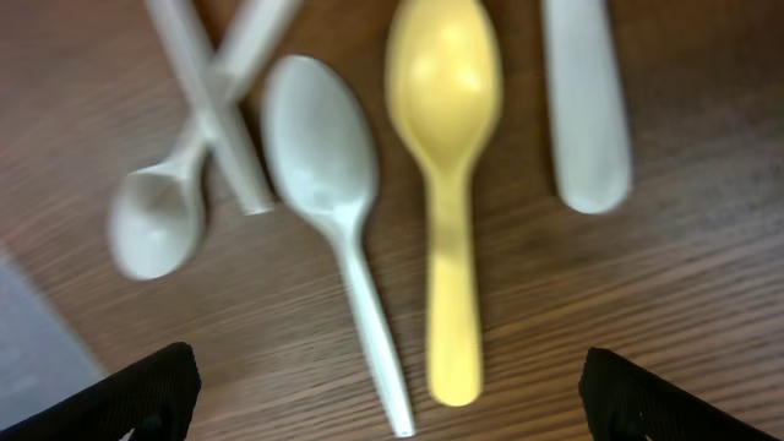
The lateral offset of the white utensil at 592,145 from the gripper fingertips is 6.7 centimetres right.
The alignment correction needed for the white spoon at 316,134 in the gripper frame is 2.6 centimetres left and 4.0 centimetres up.
In the gripper's forward direction, the gap from the tips to the white utensil at 592,145 measures 5.8 centimetres.
To face the white utensil at 592,145 head-on, the arm should shift in its camera frame up.
In the gripper's forward direction, the gap from the tips to the white spoon at 316,134 measures 7.1 centimetres.
